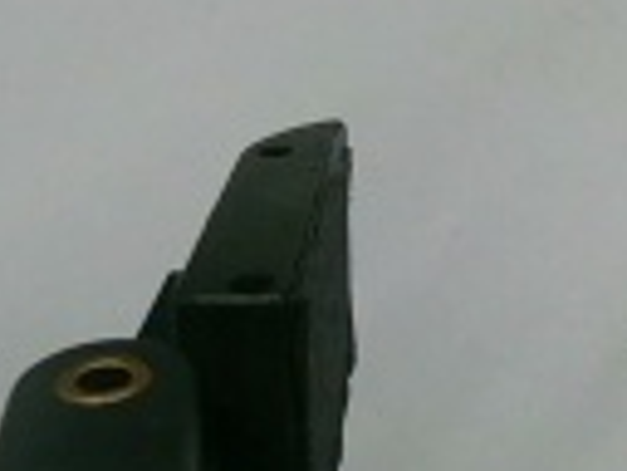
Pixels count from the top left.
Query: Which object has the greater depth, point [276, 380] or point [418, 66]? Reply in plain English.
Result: Point [418, 66] is the more distant one.
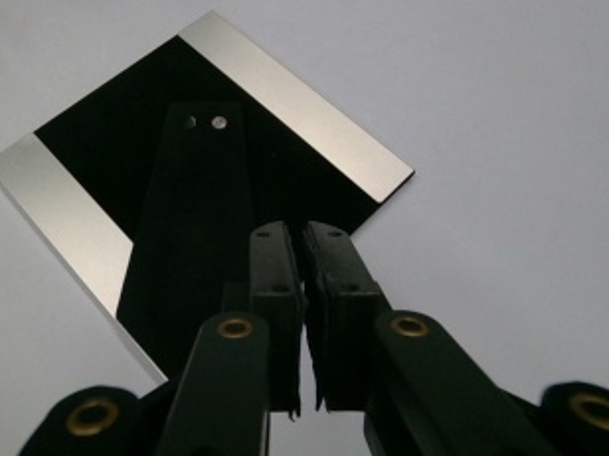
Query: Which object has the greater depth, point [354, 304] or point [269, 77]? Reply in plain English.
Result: Point [269, 77] is the more distant one.
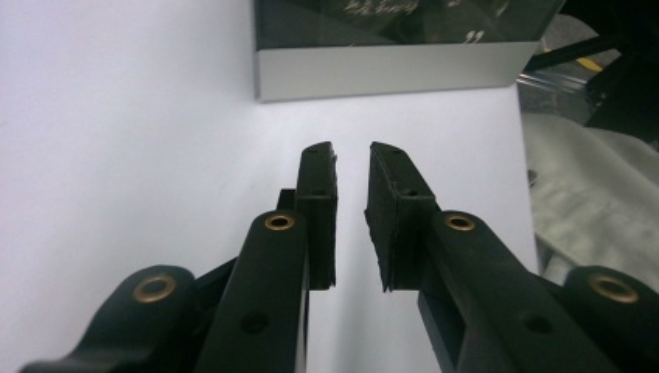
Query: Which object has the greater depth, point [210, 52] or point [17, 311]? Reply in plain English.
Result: Point [210, 52] is the more distant one.
